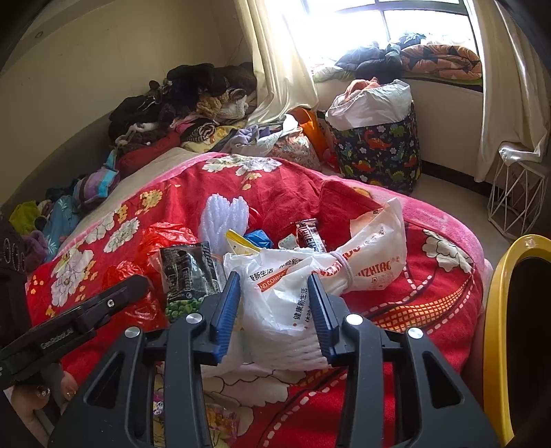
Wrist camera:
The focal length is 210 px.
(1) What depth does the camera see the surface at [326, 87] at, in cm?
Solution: 133.7
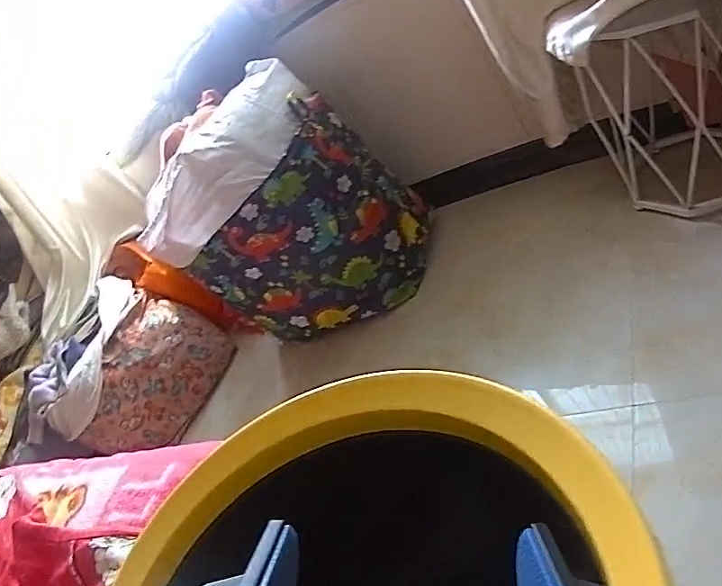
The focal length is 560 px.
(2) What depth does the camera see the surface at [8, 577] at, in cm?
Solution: 37.3
